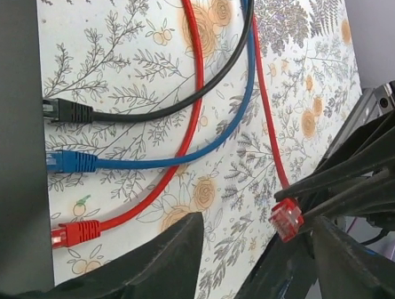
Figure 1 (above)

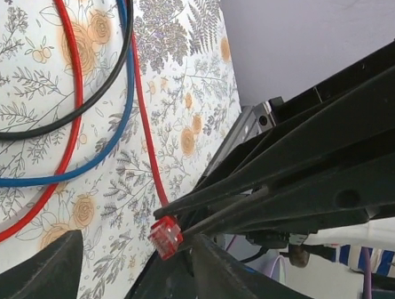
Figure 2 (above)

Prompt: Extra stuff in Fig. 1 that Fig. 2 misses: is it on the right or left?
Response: left

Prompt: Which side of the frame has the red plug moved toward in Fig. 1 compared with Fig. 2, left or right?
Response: right

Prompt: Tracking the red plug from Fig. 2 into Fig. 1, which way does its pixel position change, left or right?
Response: right

